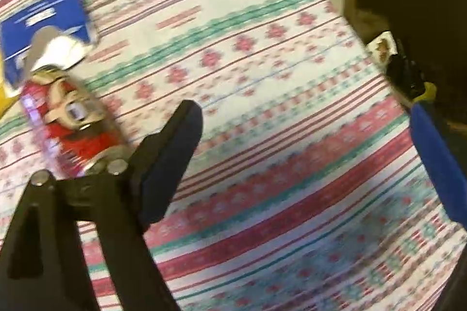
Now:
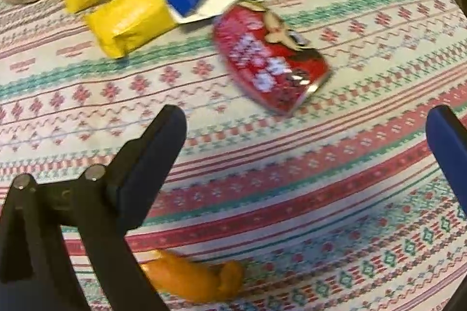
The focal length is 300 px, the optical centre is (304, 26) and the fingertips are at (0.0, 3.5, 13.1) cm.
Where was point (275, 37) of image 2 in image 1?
[55, 114]
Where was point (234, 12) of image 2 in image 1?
[28, 88]
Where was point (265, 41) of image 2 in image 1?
[45, 121]
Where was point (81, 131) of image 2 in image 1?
out of view
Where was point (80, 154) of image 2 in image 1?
out of view
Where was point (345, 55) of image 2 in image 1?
[159, 115]
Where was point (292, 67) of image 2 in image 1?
[66, 149]
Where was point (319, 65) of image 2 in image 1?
[94, 144]
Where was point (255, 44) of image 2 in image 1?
[39, 123]
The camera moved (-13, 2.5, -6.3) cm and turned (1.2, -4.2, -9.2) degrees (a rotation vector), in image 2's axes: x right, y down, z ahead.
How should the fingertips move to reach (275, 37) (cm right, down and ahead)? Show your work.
In image 1: (55, 114)
Lens distortion: too large to triangulate
Depth by eye ≈ 20.1 cm
Right of the camera = (x − centre x) × depth ÷ focal length = (275 − 304) × 20.1 ÷ 300 = -1.9 cm
Down from the camera = (y − centre y) × depth ÷ focal length = (37 − 26) × 20.1 ÷ 300 = 0.7 cm
Offset = (right, down, depth) − fingertips = (-1.9, 0.7, 20.1) − (0.0, 3.5, 13.1) = (-1.9, -2.8, 7.0) cm
Between the fingers? no
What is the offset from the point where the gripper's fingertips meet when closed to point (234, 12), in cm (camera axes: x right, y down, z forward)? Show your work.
In image 1: (28, 88)
Lens distortion: too large to triangulate
Depth by eye ≈ 20.5 cm
Right of the camera = (x − centre x) × depth ÷ focal length = (234 − 304) × 20.5 ÷ 300 = -4.8 cm
Down from the camera = (y − centre y) × depth ÷ focal length = (12 − 26) × 20.5 ÷ 300 = -1.0 cm
Offset = (right, down, depth) − fingertips = (-4.8, -1.0, 20.5) − (0.0, 3.5, 13.1) = (-4.8, -4.5, 7.4) cm
Between the fingers? no
